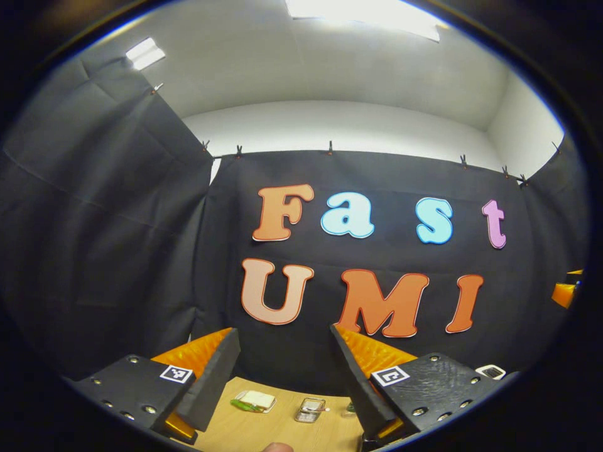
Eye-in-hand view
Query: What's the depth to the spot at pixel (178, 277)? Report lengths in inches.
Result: About 29.0 inches
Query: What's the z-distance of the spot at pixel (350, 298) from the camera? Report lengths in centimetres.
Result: About 69.1 centimetres
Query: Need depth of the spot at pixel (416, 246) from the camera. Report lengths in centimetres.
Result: About 69.2 centimetres
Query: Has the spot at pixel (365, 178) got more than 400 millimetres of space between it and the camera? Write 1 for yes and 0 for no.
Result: 1
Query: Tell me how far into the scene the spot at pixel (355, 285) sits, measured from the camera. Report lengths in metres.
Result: About 0.700 metres
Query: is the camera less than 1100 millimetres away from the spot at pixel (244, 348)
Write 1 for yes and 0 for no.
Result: 1
